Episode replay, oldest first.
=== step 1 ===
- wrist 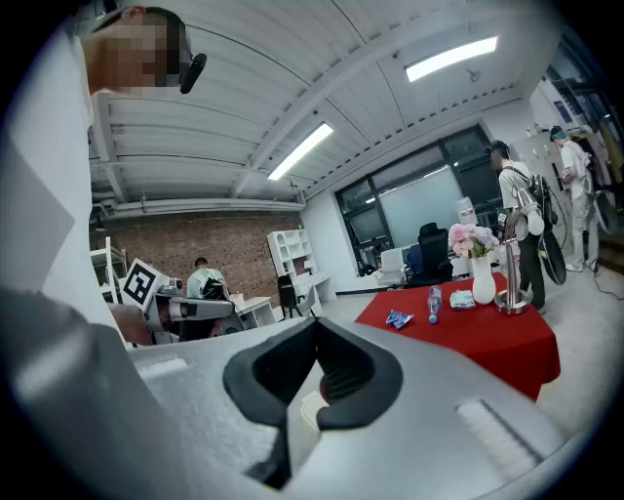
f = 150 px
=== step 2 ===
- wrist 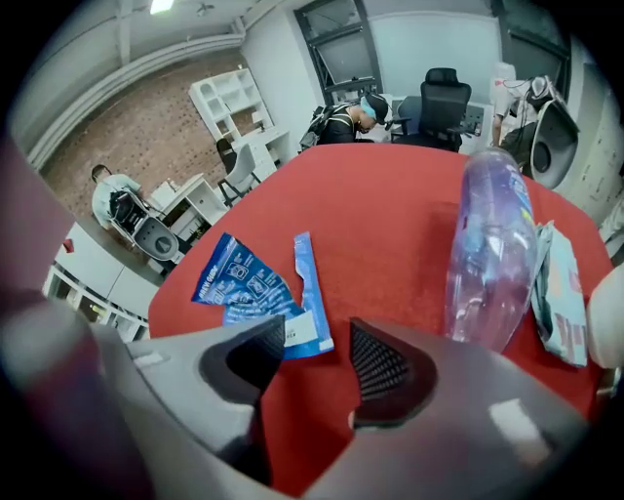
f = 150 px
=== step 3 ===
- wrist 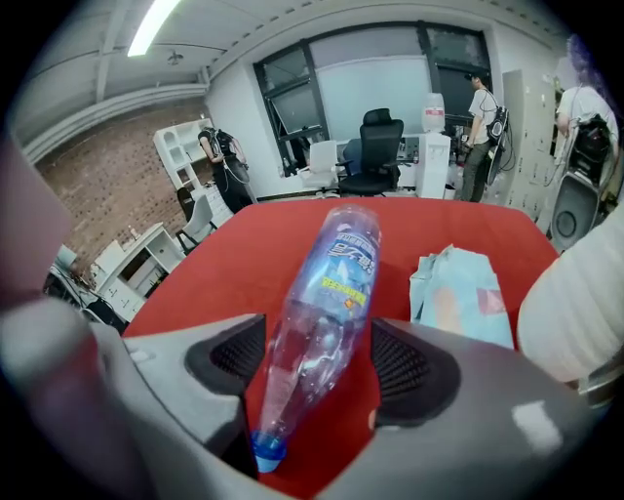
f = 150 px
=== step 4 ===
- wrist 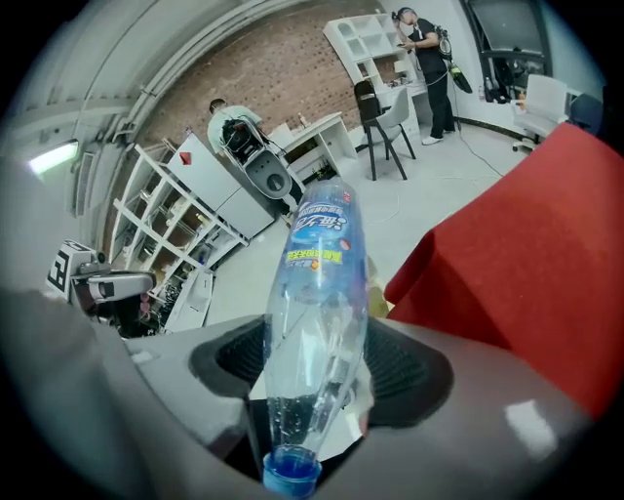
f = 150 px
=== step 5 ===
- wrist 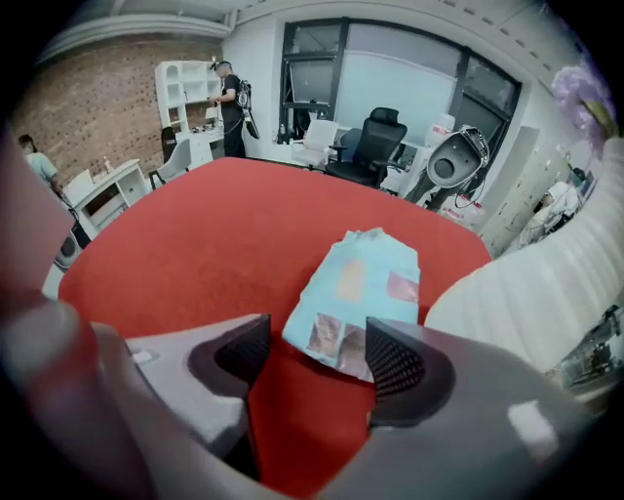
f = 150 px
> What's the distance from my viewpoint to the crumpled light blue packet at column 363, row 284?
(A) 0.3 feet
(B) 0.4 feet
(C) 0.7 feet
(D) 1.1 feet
B
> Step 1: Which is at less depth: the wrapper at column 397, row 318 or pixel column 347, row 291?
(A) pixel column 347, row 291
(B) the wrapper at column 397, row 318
B
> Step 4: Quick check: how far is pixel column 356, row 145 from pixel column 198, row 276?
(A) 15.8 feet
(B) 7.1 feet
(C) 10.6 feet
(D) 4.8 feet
C
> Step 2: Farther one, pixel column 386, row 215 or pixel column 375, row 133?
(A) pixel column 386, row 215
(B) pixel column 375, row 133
B
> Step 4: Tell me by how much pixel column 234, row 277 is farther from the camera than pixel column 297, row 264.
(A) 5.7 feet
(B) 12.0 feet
A
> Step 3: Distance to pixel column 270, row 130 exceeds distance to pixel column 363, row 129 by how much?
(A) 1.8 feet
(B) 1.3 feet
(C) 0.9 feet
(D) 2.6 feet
D
